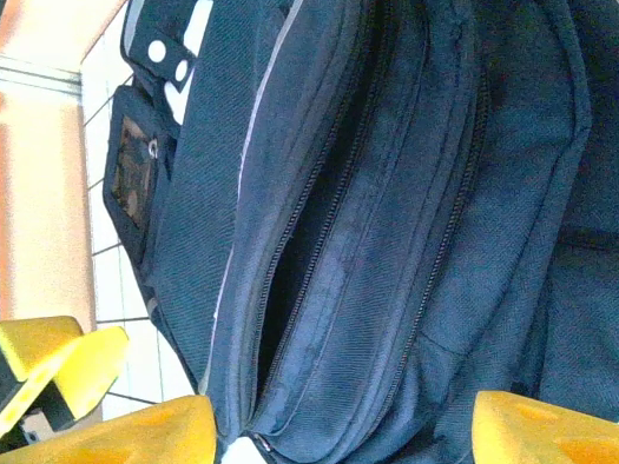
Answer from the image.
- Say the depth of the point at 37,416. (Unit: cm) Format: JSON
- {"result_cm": 30.8}
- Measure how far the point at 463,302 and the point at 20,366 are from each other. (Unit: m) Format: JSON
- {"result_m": 0.215}
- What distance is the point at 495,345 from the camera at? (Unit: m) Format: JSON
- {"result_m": 0.162}
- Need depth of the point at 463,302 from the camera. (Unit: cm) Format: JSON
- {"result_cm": 15.7}
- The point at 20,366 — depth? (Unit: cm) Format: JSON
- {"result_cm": 23.4}
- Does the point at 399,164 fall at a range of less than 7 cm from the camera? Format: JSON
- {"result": false}
